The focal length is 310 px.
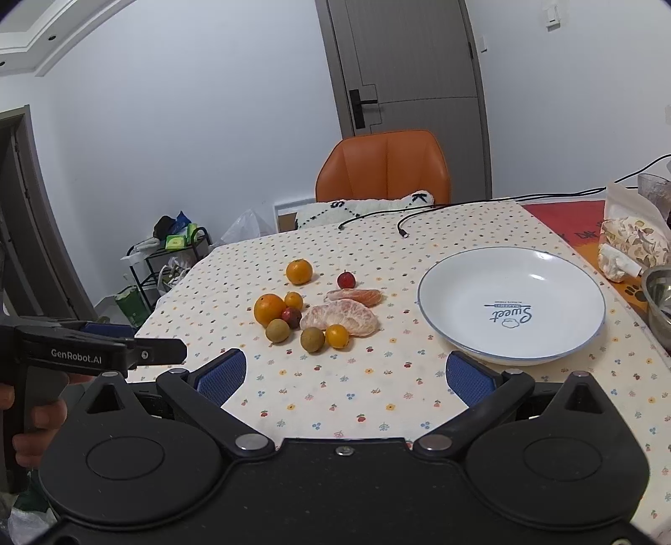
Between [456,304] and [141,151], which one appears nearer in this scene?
[456,304]

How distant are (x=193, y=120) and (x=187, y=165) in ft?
1.003

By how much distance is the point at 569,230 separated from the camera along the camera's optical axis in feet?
1.534

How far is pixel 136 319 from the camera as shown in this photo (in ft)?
6.431

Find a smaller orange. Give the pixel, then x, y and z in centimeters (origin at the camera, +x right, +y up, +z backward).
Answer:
(299,271), at (-6.8, 0.8, -45.7)

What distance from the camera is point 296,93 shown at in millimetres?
1586

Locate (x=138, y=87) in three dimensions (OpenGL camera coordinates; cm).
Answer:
(-141.0, 128.9, -149.0)

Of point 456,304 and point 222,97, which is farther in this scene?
point 222,97

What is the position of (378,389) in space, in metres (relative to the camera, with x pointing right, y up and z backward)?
(0.029, -0.101, -0.268)

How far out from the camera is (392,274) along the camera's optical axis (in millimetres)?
444

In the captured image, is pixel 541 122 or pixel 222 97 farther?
pixel 222 97

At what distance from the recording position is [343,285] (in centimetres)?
42.9

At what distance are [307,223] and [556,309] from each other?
85.3cm

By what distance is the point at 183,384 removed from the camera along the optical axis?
0.078 meters

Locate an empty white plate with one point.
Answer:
(461, 336)

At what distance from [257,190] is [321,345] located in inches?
68.55

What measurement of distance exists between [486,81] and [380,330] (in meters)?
1.790

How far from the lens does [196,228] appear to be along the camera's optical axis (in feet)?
6.055

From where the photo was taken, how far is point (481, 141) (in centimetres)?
167.6
